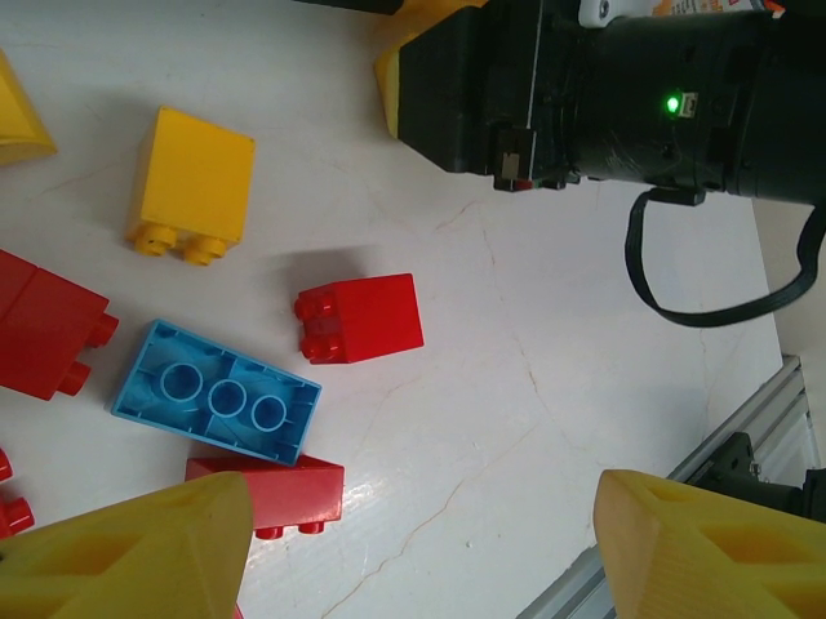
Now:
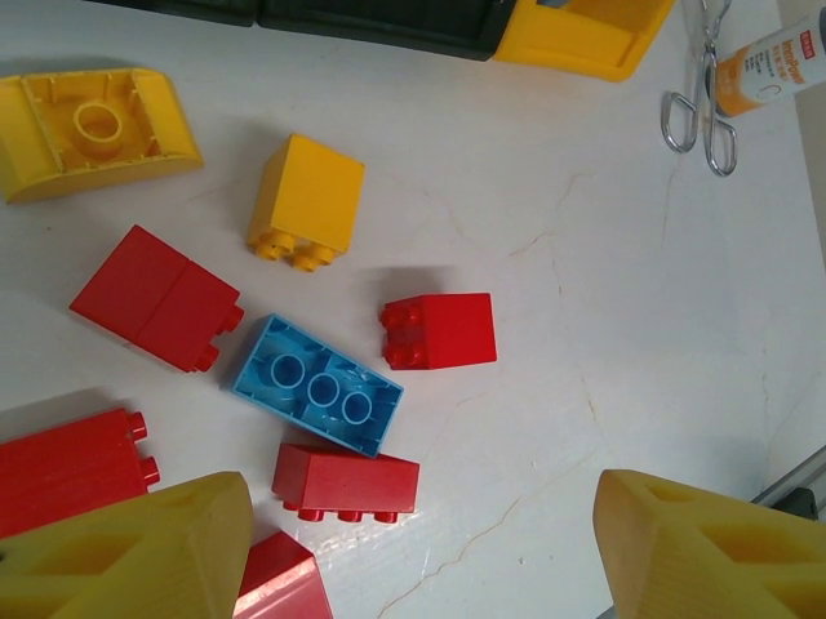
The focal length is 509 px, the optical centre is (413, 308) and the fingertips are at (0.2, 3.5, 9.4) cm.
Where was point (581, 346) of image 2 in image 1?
[518, 317]
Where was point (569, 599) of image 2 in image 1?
[522, 573]
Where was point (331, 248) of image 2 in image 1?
[221, 238]
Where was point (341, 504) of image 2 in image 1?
[255, 523]
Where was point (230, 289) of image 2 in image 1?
[96, 297]
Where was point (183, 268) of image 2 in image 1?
[29, 279]
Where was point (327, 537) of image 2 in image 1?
[252, 553]
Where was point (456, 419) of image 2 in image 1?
[387, 409]
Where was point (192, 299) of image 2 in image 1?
[45, 314]
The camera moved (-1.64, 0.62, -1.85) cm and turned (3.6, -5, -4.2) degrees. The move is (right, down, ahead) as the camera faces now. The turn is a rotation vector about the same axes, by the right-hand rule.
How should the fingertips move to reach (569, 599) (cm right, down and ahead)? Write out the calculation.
Same point in image 1: (522, 573)
Lens distortion: small
With the camera's turn undone = (522, 573) rotated by (-3.6, 5, 4.2) degrees = (552, 631)
Shift in y = 631 - 599 = 32 px
Pixels from centre = 631 - 308 = 323 px
Depth = (focal length · move down - pixels from centre · move ahead) / shift = (509 · 0.62 - 323 · (-1.85)) / 32 = (315.58 - (-597.55)) / 32 = 913.13 / 32 = 28.5 cm
Right of the camera ≈ 8.9 cm
Down from the camera ≈ 16.4 cm
Offset = (right, down, depth) - fingertips = (8.9, 16.4, 28.5) - (0.2, 3.5, 9.4) = (8.7, 12.9, 19.1) cm
Would the fingertips close on that exact spot? no
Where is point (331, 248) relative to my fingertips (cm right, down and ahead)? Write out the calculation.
Same point in image 1: (221, 238)
Lens distortion: small
With the camera's turn undone = (221, 238) rotated by (-3.6, 5, 4.2) degrees = (276, 260)
Shift in x = 276 - 331 = -55 px
Pixels from centre = 276 - 413 = -137 px
Depth = (focal length · move right - pixels from centre · move ahead) / shift = (509 · (-1.64) - (-137) · (-1.85)) / (-55) = (-834.76 - 253.45) / (-55) = -1088.21 / (-55) = 19.8 cm
Right of the camera = (x - centre x) · depth / focal length = (331 - 413) · 19.8 / 509 = -3.2 cm
Down from the camera = (y - centre y) · depth / focal length = (248 - 308) · 19.8 / 509 = -2.3 cm
Offset = (right, down, depth) - fingertips = (-3.2, -2.3, 19.8) - (0.2, 3.5, 9.4) = (-3.4, -5.8, 10.4) cm
Would the fingertips close on that exact spot? no
